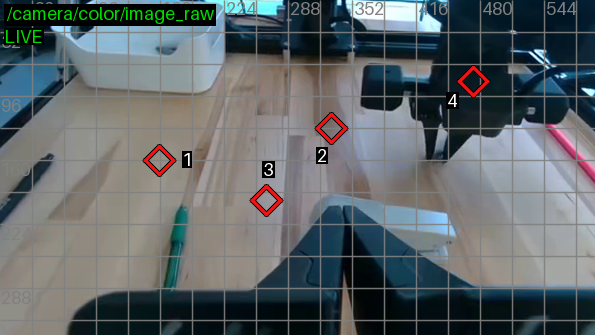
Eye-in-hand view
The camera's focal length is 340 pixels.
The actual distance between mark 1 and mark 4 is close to 12.7 in.
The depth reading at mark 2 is 16.6 in.
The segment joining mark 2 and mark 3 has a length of 5.5 in.
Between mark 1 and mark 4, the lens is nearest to mark 4.
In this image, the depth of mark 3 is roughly 13.2 in.
